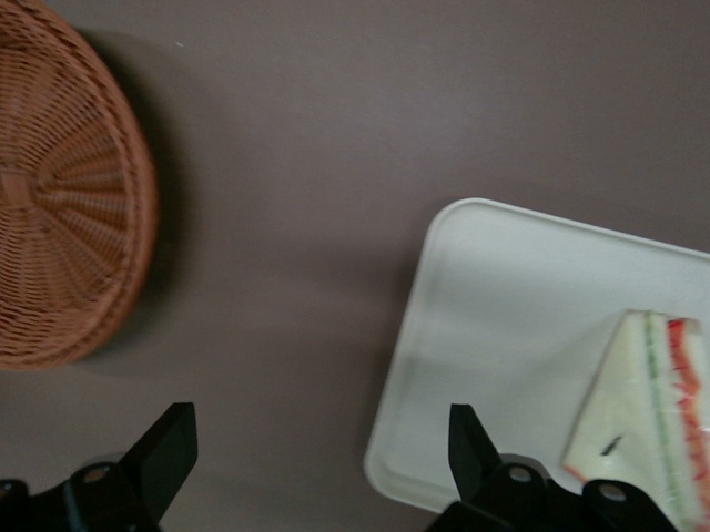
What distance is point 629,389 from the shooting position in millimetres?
304

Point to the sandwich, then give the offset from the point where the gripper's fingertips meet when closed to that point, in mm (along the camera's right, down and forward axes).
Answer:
(643, 421), offset (208, 50, 129)

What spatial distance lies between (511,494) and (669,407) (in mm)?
264

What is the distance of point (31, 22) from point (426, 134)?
28.6 cm

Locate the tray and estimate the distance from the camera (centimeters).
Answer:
(466,333), 34.3 centimeters

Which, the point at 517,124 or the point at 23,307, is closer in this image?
the point at 517,124

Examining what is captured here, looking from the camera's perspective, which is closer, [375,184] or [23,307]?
[375,184]

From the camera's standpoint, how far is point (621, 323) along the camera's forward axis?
32.4cm

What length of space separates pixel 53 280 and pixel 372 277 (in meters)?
0.279

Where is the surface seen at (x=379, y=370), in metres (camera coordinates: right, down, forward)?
(0.018, 0.083, 0.363)

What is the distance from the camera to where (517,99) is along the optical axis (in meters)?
0.306

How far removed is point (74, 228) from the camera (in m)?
0.361

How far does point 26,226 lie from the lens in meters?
0.367

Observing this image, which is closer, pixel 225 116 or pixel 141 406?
pixel 225 116

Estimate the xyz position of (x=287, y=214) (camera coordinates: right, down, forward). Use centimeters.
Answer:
(-5.7, -4.6, 34.7)

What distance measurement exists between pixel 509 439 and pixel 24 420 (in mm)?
464

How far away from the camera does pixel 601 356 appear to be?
33.1 cm

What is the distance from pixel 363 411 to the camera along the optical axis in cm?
37.2

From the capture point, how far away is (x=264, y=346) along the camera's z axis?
0.374 meters

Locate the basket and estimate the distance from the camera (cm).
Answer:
(67,222), 36.1 cm
